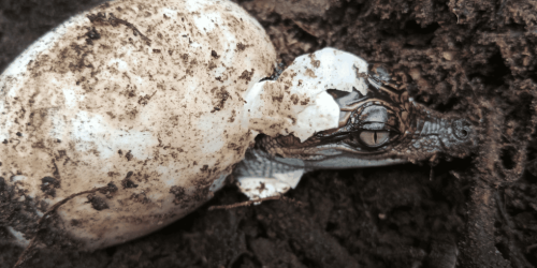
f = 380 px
- the cracked eggshell at (305, 94) size along longest axis: 1 inch.
